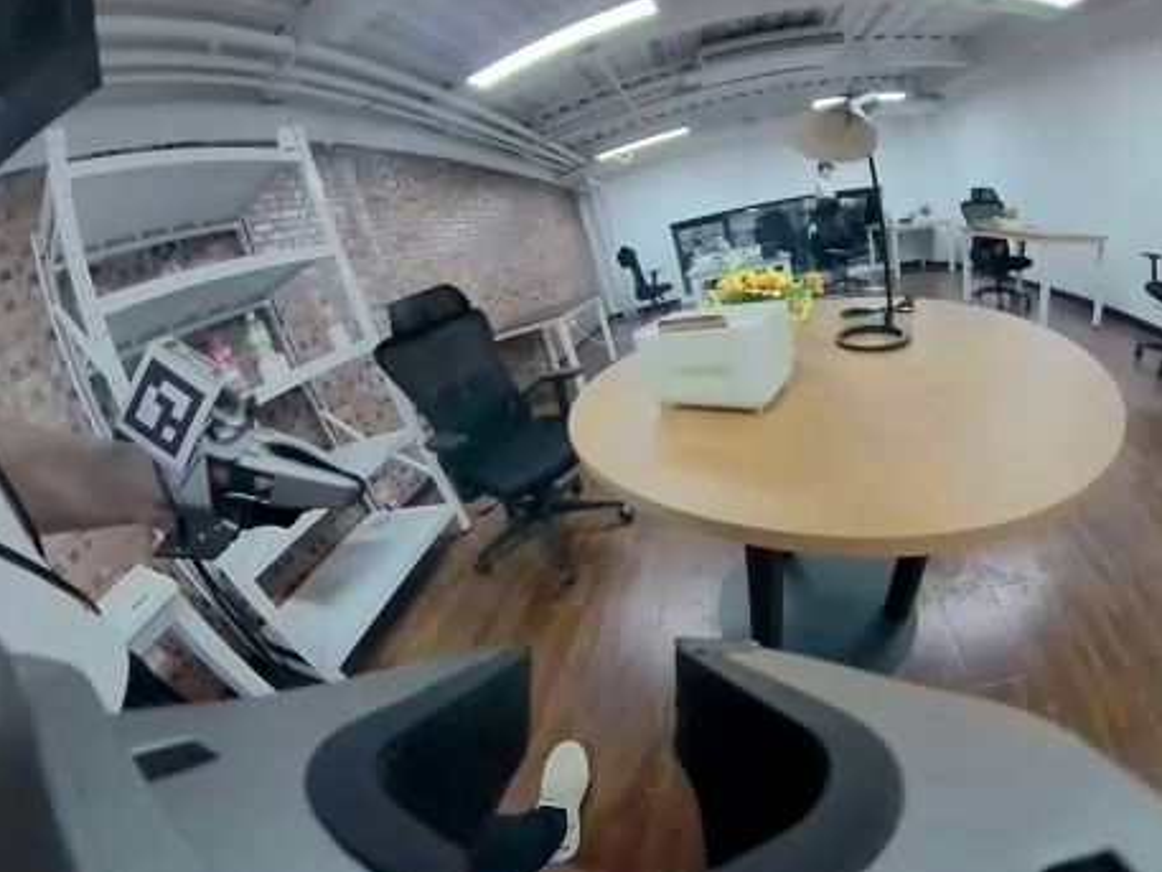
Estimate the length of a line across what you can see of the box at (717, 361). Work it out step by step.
Real span ≈ 13.4 cm
Opposite edges: (713, 307), (722, 408)
Apparent span = √((722 - 713)² + (408 - 307)²) = 101 px
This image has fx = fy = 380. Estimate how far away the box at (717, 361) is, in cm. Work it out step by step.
Distance from the camera = focal length · real span / apparent span = 380 · 13.4 / 101 = 50.4 cm
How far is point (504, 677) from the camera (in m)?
0.093
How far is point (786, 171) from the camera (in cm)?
384.2
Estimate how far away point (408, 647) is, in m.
1.178
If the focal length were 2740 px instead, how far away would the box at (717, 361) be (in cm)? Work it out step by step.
Distance from the camera = focal length · real span / apparent span = 2740 · 13.4 / 101 = 363.5 cm
